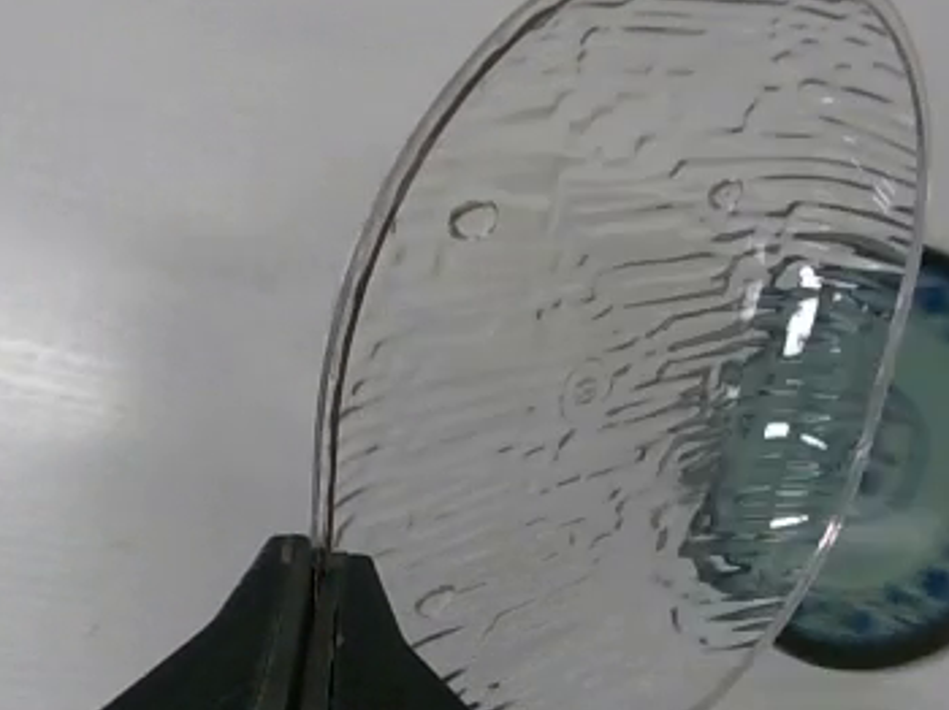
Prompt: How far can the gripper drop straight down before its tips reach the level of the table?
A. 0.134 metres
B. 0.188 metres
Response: B.

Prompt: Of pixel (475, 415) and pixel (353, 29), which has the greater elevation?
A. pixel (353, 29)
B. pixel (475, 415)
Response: B.

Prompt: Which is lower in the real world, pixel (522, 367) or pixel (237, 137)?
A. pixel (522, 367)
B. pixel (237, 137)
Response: B.

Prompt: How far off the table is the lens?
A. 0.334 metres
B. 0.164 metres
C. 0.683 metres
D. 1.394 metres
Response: A.

